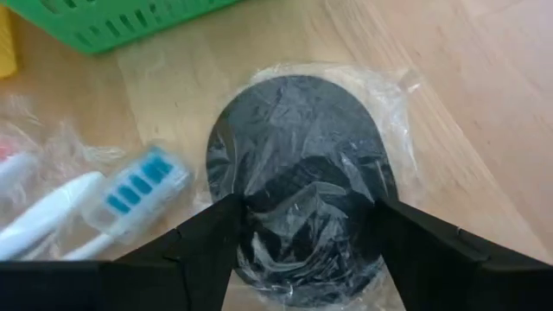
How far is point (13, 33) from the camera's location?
0.467ft

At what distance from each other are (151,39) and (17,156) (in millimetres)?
80

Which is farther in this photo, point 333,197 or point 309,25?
point 309,25

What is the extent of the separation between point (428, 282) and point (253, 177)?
67 millimetres

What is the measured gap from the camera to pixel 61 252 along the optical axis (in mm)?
103

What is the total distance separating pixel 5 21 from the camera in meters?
0.140

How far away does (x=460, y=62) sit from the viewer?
0.139 meters

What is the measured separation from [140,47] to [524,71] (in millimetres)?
193

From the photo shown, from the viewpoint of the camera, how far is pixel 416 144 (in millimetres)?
125

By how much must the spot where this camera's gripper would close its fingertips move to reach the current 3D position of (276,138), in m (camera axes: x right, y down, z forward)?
(-0.011, -0.026, 0.004)

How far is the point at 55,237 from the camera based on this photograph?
0.104 metres

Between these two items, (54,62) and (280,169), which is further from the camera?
(54,62)

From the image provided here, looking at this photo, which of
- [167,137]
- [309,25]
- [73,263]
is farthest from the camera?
[309,25]

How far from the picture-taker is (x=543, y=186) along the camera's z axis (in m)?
0.119

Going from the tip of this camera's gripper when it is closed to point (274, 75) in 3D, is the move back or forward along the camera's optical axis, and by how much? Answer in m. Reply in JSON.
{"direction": "forward", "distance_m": 0.026}

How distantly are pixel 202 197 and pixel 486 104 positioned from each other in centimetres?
13.8

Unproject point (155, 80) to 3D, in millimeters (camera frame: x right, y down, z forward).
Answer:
(-59, -37, 135)

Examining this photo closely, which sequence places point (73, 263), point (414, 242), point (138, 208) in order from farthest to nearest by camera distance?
point (138, 208)
point (414, 242)
point (73, 263)

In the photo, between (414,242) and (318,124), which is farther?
(318,124)

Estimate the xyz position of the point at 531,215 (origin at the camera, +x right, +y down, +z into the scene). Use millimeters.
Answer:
(106, 24, 115)

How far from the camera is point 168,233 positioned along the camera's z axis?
0.071 metres

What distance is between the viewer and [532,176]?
0.394 ft

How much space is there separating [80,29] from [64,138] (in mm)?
50

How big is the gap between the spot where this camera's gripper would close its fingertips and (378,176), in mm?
31

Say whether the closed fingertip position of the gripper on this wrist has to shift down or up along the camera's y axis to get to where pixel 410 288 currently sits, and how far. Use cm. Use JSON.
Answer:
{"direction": "down", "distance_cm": 1.9}

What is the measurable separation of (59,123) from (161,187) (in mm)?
66

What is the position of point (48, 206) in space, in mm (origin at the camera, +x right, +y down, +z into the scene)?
(-90, 20, 108)
